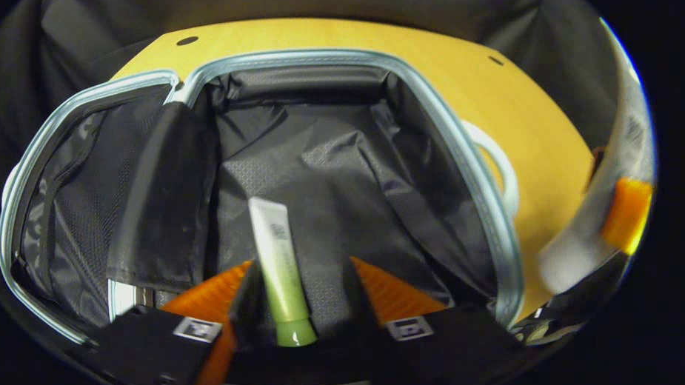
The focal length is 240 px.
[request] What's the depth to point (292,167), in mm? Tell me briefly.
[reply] Roughly 203 mm.
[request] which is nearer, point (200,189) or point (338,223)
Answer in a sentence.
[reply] It looks like point (200,189) is nearer.
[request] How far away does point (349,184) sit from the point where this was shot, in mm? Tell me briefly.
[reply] Approximately 205 mm.
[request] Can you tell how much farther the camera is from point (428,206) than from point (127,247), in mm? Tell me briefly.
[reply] 113 mm, approximately.
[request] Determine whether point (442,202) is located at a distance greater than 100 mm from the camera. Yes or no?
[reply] Yes
